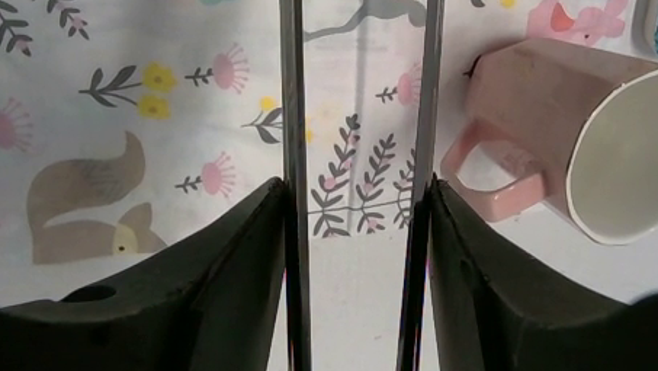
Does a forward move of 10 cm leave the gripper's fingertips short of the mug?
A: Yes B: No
B
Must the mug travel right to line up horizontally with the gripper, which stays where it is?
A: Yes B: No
B
